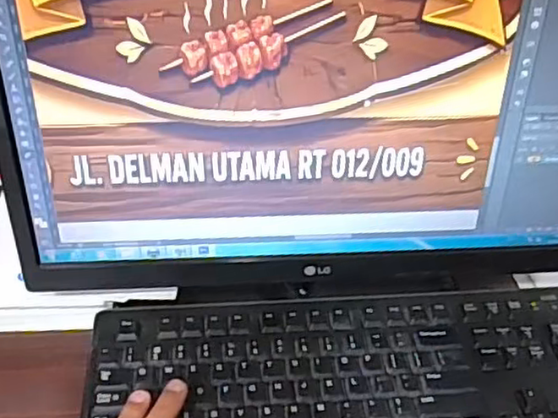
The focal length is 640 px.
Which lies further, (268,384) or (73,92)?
(268,384)

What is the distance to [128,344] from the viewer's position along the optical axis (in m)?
0.501

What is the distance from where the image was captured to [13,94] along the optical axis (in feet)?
1.316

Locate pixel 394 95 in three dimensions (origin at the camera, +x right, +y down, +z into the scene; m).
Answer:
(0.077, -0.076, 0.428)

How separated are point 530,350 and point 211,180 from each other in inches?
11.21

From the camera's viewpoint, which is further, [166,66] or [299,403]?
[299,403]

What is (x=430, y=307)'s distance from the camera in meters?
0.538

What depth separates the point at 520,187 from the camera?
475 millimetres

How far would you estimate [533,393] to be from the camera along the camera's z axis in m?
0.482

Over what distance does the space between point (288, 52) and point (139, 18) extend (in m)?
0.094

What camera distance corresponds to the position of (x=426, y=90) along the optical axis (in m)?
0.430

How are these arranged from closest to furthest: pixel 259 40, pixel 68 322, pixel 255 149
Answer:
pixel 259 40 → pixel 255 149 → pixel 68 322

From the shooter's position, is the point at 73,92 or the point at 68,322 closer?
the point at 73,92

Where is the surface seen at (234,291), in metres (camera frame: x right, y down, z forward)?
(-0.041, 0.075, 0.584)

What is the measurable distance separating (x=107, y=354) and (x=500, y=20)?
36.6 cm

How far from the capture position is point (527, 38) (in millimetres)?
414

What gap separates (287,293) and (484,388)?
18.5 cm

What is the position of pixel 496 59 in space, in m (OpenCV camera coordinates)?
(0.142, -0.098, 0.422)

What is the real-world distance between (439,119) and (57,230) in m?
0.280

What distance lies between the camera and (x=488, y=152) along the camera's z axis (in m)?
0.455

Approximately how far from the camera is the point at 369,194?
46.5 cm

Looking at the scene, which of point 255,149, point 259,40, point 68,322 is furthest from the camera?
point 68,322

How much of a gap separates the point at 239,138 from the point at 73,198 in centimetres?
12.4
